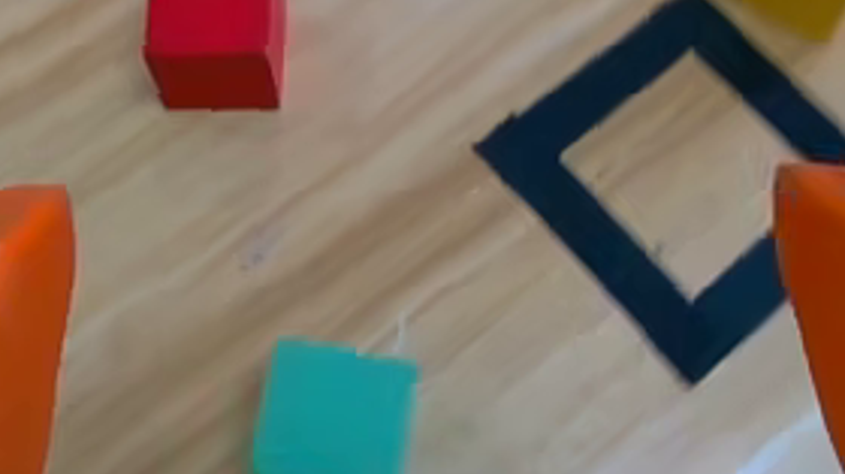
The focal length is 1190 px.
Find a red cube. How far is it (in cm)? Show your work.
Position in the image: (218, 7)
Edge pixels: (146, 27), (285, 27)
Size in the image = 285 − 146 = 139 px
Physical size ≈ 4.4 cm
Distance = focal length × physical size / size in the image = 1190 × 4.4 / 139 = 37.7 cm
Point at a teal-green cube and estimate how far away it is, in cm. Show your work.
Position in the image: (333, 430)
Edge pixels: (260, 408), (408, 437)
Size in the image = √((408 − 260)² + (437 − 408)²) = 151 px
Physical size ≈ 4.1 cm
Distance = focal length × physical size / size in the image = 1190 × 4.1 / 151 = 32.3 cm
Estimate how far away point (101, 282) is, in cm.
38.1
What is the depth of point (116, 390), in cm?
36.7
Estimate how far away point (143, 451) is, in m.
0.359
